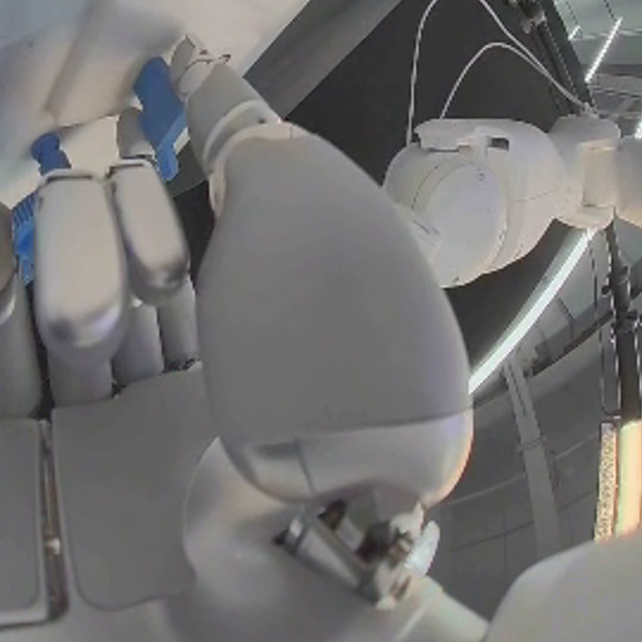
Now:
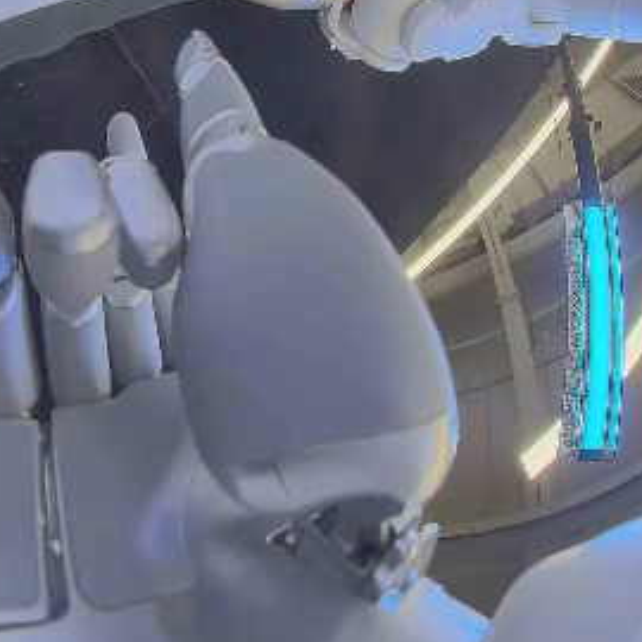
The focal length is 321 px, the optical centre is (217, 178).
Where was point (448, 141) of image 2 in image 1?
[473, 309]
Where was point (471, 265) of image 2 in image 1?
[492, 405]
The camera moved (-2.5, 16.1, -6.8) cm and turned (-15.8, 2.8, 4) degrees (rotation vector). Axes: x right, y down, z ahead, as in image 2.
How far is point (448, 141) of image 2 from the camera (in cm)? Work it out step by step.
Match in image 1: (473, 309)
Lens distortion: too large to triangulate
Depth ≈ 105.4 cm
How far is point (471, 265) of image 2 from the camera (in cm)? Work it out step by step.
Match in image 1: (492, 405)
Lens distortion: too large to triangulate
Depth ≈ 239.2 cm
